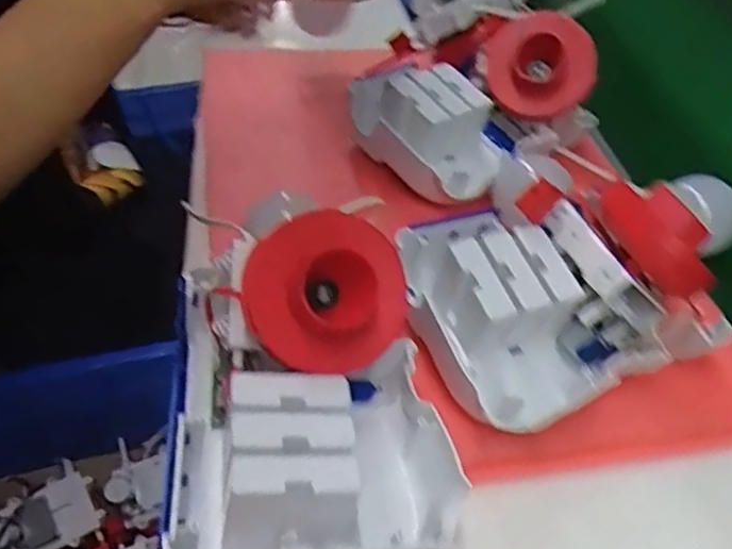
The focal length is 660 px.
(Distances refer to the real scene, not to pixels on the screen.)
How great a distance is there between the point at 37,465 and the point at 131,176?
317 mm

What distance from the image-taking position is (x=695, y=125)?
56.36 inches

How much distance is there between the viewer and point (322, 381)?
1.111 ft

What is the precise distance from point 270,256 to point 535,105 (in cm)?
33.3

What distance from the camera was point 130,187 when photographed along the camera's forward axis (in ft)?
2.241

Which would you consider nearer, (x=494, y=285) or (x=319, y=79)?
(x=494, y=285)

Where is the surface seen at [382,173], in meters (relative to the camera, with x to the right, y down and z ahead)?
(0.015, -0.087, 0.581)

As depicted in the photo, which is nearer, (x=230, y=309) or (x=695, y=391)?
(x=230, y=309)

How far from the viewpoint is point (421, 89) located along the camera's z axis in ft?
1.719

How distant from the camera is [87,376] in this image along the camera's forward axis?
2.122ft

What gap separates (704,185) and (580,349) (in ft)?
0.646

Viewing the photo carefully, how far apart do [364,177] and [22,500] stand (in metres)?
0.448

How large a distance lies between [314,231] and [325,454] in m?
0.110

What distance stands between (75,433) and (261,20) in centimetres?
49.1

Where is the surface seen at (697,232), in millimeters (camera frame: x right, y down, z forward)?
(199, -25, 396)

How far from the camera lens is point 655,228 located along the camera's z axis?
1.337 feet

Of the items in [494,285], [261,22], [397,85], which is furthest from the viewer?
[261,22]

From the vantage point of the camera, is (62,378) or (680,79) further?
(680,79)

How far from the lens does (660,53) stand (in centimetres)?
138.5

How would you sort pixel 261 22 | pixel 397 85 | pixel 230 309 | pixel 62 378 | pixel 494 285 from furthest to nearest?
pixel 261 22 → pixel 62 378 → pixel 397 85 → pixel 494 285 → pixel 230 309

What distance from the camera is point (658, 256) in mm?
409

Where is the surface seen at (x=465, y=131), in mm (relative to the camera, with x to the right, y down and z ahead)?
(83, -119, 558)

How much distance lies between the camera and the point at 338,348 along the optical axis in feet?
1.146
